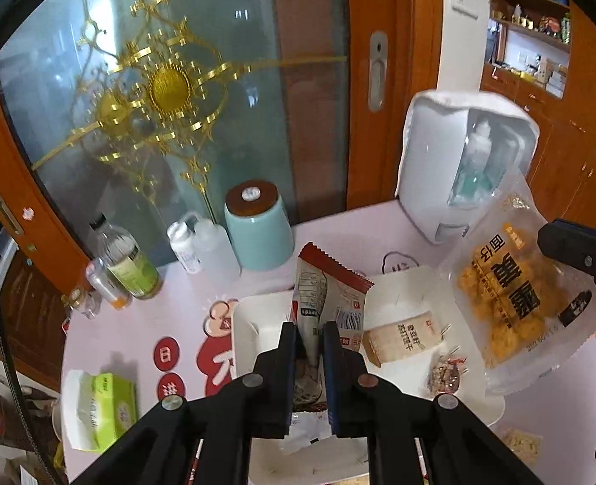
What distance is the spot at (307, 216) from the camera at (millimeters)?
618 millimeters
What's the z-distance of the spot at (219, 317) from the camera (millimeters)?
419 millimeters
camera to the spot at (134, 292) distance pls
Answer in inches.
16.6 inches
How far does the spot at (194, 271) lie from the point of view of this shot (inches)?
18.9 inches
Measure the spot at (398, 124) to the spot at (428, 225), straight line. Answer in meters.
0.215 meters
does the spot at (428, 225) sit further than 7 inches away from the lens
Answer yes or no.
Yes
